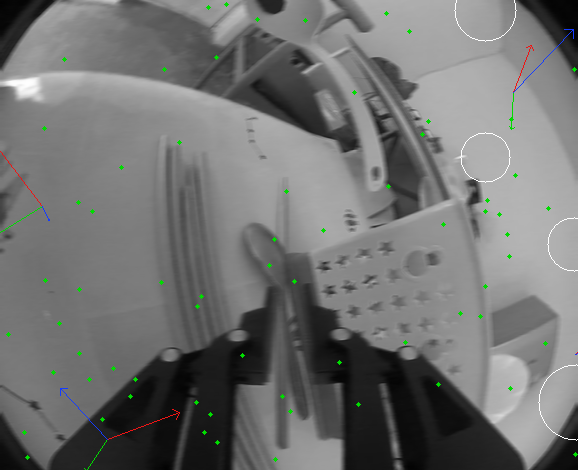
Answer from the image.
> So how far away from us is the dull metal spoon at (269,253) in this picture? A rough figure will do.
Estimated at 17 cm.
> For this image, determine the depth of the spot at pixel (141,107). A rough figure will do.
It's about 11 cm away.
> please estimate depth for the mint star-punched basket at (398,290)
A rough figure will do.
Maybe 12 cm.
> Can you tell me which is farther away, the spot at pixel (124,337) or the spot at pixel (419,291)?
The more distant is the spot at pixel (419,291).
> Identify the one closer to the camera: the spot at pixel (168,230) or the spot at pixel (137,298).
The closer one is the spot at pixel (137,298).
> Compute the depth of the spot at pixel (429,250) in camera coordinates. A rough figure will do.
Roughly 11 cm from the viewpoint.
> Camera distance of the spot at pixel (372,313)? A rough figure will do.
It's about 13 cm away.
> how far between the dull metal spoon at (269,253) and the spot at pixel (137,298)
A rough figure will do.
Approximately 10 cm.
